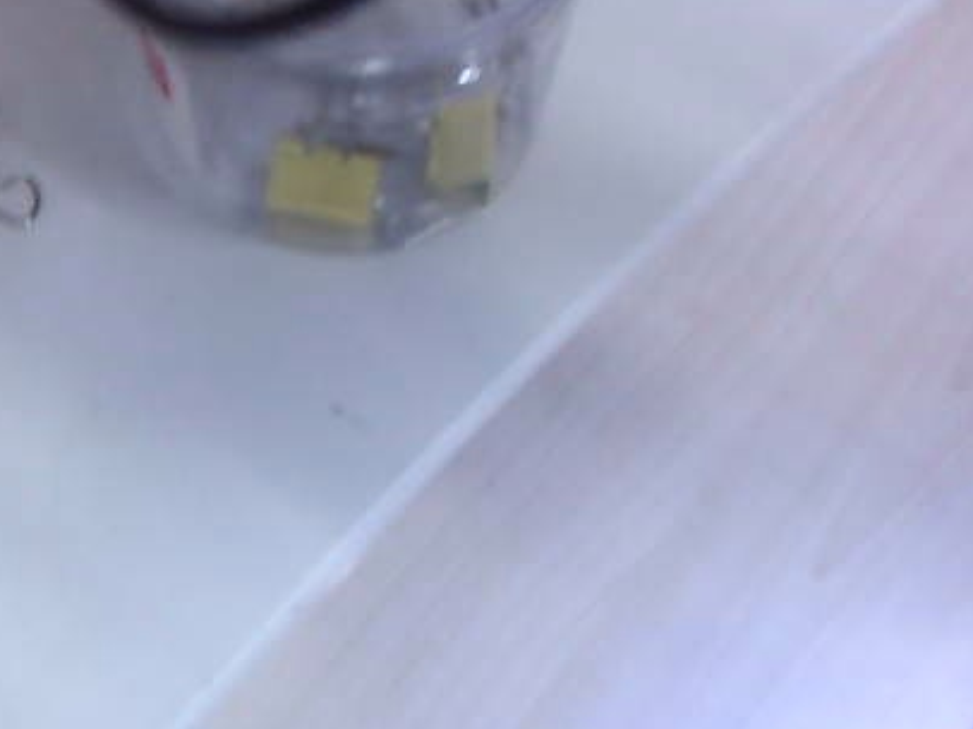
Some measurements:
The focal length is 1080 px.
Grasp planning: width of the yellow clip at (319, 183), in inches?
~0.7in
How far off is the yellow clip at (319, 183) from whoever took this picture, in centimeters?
~26.8cm
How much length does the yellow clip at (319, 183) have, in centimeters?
~2.7cm
